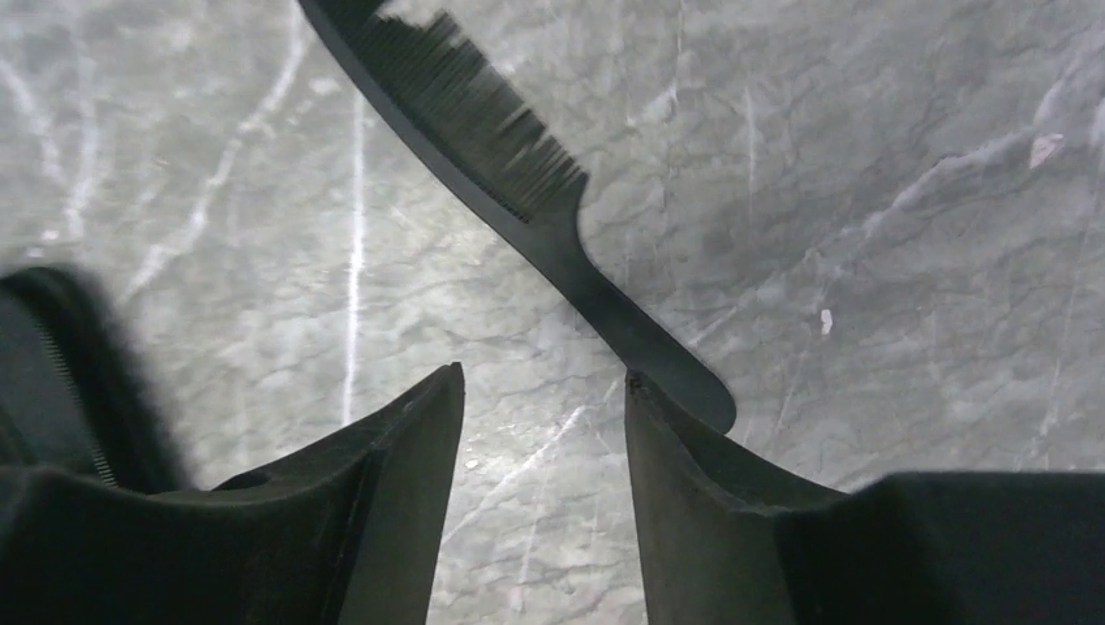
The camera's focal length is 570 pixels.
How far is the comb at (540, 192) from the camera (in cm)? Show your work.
True span ≈ 3.4 cm
Edges: (495, 231), (576, 162)
Span in the image = √((576 - 495)² + (231 - 162)²) = 106 px
Depth = focal length · true span / span in the image = 570 · 3.4 / 106 = 18.3 cm
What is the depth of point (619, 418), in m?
0.193
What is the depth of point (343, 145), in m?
0.183
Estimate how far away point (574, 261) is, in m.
0.182
